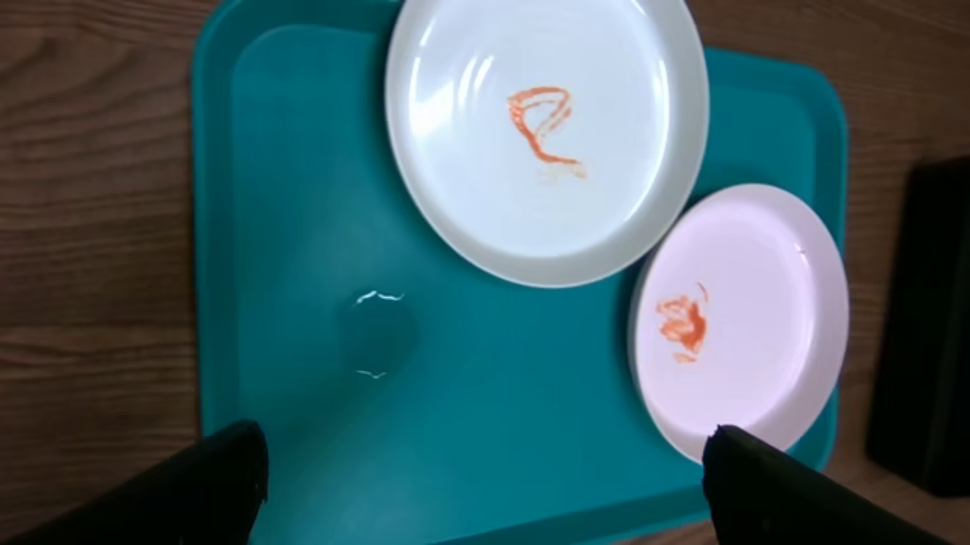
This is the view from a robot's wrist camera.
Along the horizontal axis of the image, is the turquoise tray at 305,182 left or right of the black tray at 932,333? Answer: left
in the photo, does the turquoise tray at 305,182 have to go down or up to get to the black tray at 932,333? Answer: down
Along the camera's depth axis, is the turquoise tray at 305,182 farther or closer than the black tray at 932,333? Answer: closer
